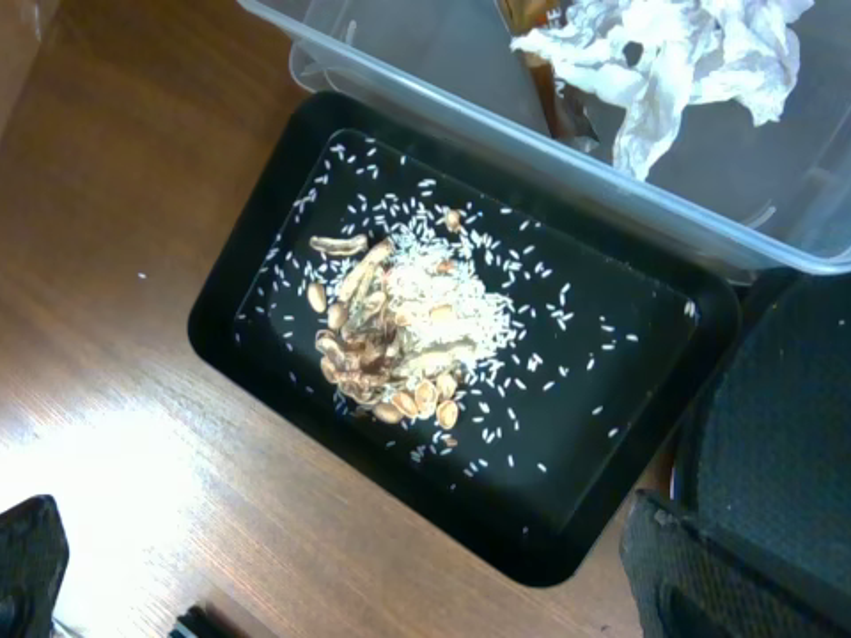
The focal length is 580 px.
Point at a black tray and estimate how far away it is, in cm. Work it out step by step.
Position in the image: (527, 513)
Endpoints: (236, 228), (655, 448)
Size in the image = √((655 − 236)² + (448 − 228)²) = 473 px
True size ≈ 28.1 cm
Depth = focal length × true size / size in the image = 580 × 28.1 / 473 = 34.5 cm
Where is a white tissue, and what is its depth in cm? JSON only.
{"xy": [720, 45], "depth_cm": 27.8}
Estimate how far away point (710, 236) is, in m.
0.243
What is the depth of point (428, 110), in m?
0.301
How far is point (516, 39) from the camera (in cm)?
30.5
